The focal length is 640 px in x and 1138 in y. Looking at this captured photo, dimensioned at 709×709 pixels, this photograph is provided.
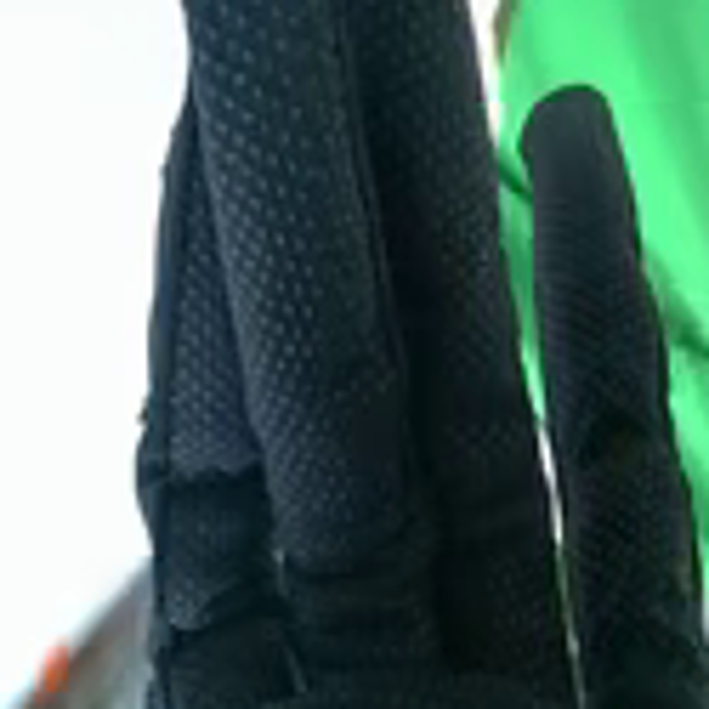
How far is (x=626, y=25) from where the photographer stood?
1.089 meters

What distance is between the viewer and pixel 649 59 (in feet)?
3.576

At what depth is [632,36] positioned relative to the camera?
42.93 inches

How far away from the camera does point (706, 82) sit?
1065mm

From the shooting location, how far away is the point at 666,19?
1064 mm

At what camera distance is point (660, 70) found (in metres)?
1.088

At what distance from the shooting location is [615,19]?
109.3 centimetres

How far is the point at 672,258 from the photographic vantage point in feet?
3.816
